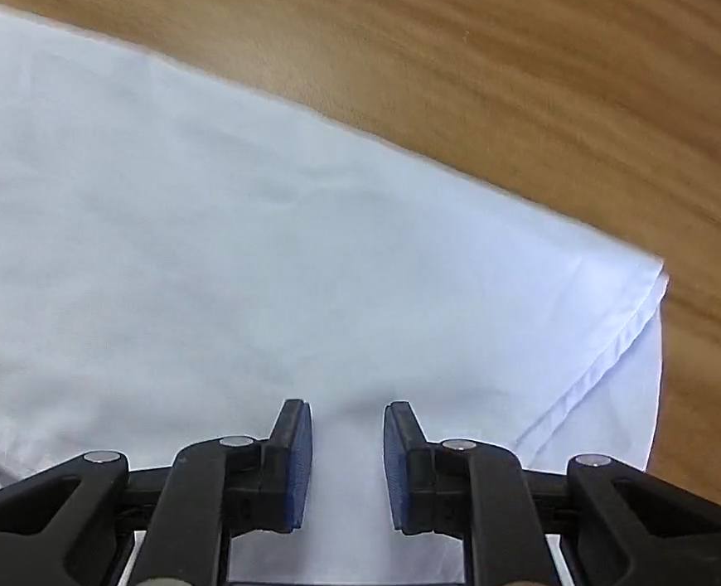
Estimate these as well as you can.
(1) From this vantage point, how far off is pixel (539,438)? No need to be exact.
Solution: 18 cm
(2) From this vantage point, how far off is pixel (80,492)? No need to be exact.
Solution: 8 cm
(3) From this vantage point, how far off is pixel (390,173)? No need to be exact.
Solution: 20 cm
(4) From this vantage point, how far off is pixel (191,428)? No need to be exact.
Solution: 16 cm
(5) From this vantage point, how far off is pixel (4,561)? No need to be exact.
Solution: 6 cm
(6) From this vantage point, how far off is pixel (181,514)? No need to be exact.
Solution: 7 cm
